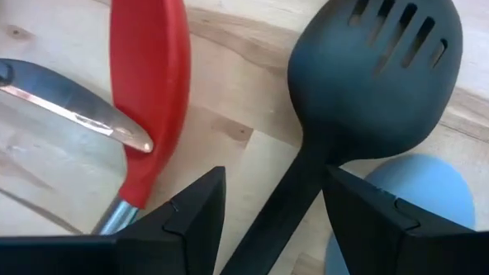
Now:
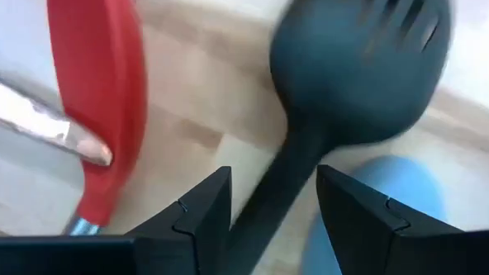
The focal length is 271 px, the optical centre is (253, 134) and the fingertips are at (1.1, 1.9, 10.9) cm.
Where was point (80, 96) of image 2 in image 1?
[130, 92]
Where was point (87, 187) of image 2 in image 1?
[129, 172]
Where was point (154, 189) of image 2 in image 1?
[188, 177]
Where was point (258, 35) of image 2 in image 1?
[287, 45]
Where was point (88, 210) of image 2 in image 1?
[129, 193]
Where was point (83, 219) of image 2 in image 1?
[123, 202]
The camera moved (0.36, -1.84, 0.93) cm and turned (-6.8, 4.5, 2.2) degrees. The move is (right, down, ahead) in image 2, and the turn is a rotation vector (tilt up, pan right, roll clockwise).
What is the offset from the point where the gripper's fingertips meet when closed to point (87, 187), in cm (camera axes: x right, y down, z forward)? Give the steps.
Match in image 1: (129, 172)
Lens distortion: small
Without the rotation = (129, 172) rotated by (6.8, -4.5, -2.2) degrees = (105, 146)
Parallax in y = 146 - 187 = -41 px
Pixels from centre = 146 - 134 = 12 px
Depth = (focal length × move down - pixels from centre × move ahead) / parallax = (271 × (-1.84) - 12 × 0.93) / (-41) = (-498.64 - 11.16) / (-41) = -509.8 / (-41) = 12.4 cm
Right of the camera = (x - centre x) × depth / focal length = (87 - 253) × 12.4 / 271 = -7.6 cm
Down from the camera = (y - centre y) × depth / focal length = (187 - 134) × 12.4 / 271 = 2.4 cm
Offset = (right, down, depth) - fingertips = (-7.6, 2.4, 12.4) - (1.1, 1.9, 10.9) = (-8.7, 0.5, 1.5) cm
Between the fingers? no
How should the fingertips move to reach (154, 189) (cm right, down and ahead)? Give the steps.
Match in image 1: (188, 177)
Lens distortion: small
Without the rotation = (188, 177) rotated by (6.8, -4.5, -2.2) degrees = (167, 148)
Parallax in y = 148 - 189 = -41 px
Pixels from centre = 148 - 134 = 14 px
Depth = (focal length × move down - pixels from centre × move ahead) / parallax = (271 × (-1.84) - 14 × 0.93) / (-41) = (-498.64 - 13.02) / (-41) = -511.66 / (-41) = 12.5 cm
Right of the camera = (x - centre x) × depth / focal length = (154 - 253) × 12.5 / 271 = -4.6 cm
Down from the camera = (y - centre y) × depth / focal length = (189 - 134) × 12.5 / 271 = 2.5 cm
Offset = (right, down, depth) - fingertips = (-4.6, 2.5, 12.5) - (1.1, 1.9, 10.9) = (-5.7, 0.6, 1.6) cm
Between the fingers? no
